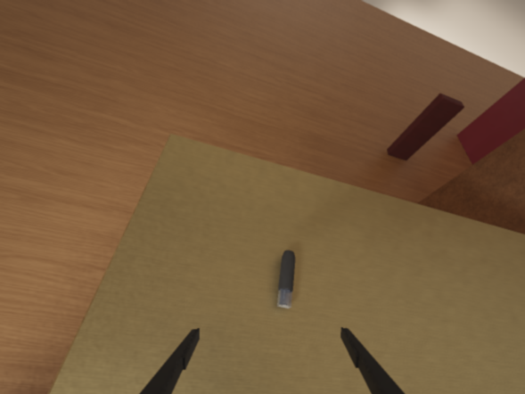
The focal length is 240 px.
**Question:** Are my fingertips within 3 inches of the spot at pixel (120, 334)? Write 1 for yes and 0 for no.
**Answer:** 0

**Question:** The plug near (286, 279) sideways from the fingers: how far, in inches?
**Answer:** 0.7 to the right

**Question:** Tell me how much farther the gripper must advance to line up with the plug near (286, 279). In inches, please. Number only.
**Answer:** 4.0

